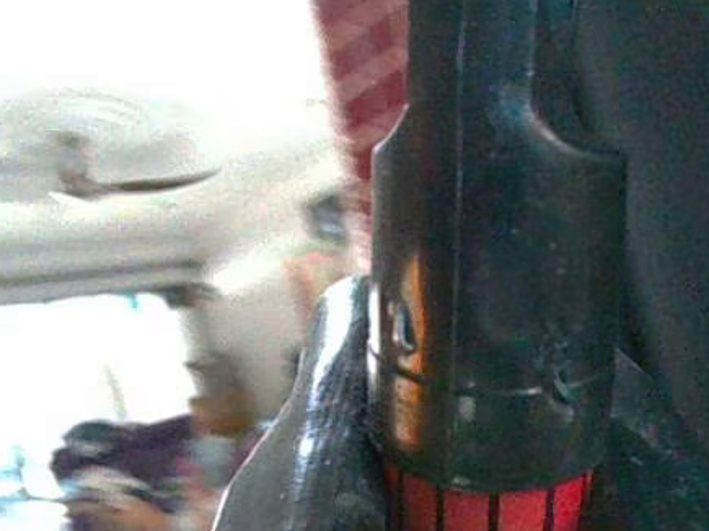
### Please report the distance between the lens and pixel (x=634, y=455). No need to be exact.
roughly 2 in

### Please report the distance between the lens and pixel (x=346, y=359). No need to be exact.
roughly 3 in

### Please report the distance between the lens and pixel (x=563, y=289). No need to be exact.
roughly 2 in

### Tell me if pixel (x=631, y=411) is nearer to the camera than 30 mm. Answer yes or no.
no

